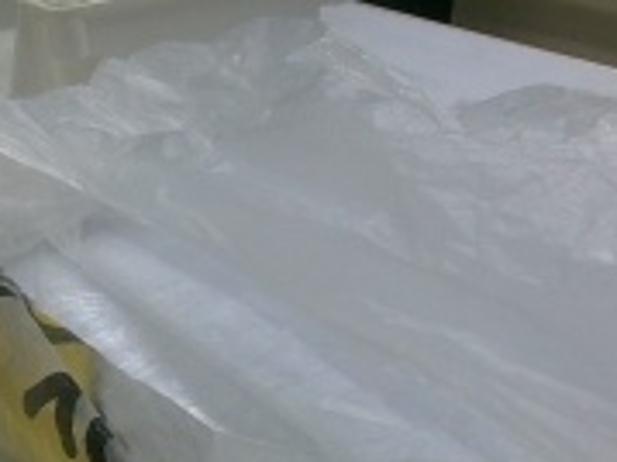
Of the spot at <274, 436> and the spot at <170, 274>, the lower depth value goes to the spot at <274, 436>.
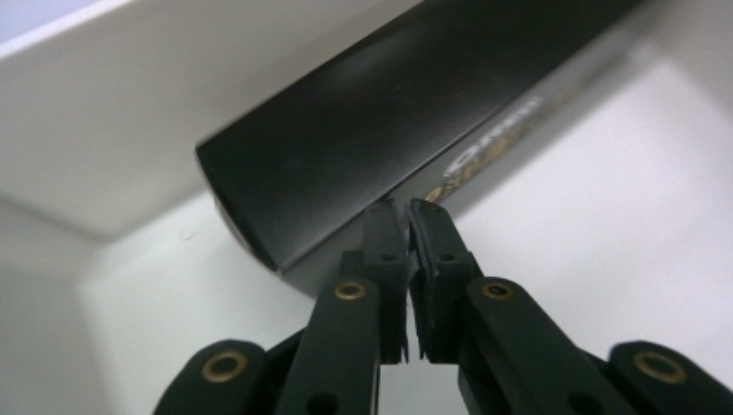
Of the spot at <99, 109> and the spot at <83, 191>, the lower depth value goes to the spot at <99, 109>.
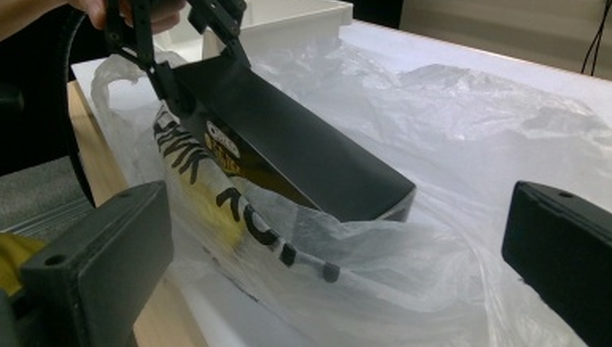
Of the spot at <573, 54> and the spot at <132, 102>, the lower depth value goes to the spot at <132, 102>.
